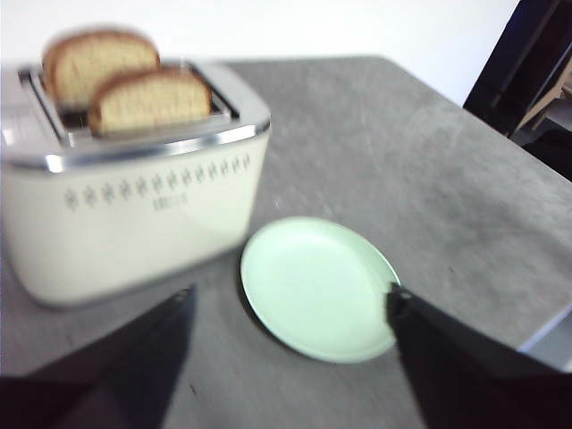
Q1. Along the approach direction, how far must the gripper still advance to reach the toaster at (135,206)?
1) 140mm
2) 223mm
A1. 2

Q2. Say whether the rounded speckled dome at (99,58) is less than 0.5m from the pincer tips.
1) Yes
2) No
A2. 1

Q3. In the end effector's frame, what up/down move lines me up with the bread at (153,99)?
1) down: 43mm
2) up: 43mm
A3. 2

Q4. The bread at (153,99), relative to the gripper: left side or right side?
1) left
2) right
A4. 1

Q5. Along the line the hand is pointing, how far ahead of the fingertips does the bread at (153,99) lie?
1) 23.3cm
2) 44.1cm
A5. 1

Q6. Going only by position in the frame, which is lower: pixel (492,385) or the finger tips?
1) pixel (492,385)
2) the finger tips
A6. 1

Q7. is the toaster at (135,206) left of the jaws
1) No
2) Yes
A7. 2

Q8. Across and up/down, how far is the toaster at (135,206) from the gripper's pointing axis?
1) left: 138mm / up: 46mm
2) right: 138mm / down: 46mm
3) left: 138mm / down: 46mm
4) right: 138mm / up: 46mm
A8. 3

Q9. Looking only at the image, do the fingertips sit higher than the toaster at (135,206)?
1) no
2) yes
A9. 1

